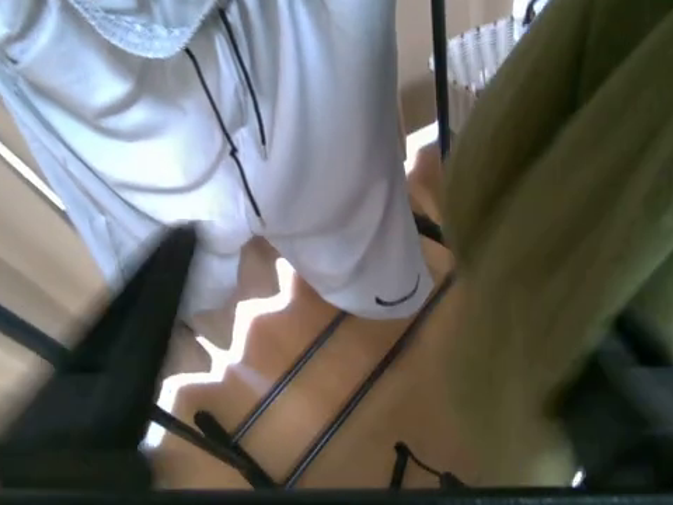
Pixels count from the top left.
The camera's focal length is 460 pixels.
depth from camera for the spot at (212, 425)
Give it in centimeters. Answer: approx. 108.7 centimeters
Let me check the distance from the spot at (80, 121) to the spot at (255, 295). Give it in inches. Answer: approx. 30.1 inches
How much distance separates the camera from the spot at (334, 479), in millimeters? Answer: approx. 996 millimeters
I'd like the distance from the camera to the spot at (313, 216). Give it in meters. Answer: approx. 0.578 meters
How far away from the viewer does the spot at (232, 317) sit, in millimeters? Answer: approx. 1230 millimeters
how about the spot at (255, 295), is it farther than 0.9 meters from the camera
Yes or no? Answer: yes
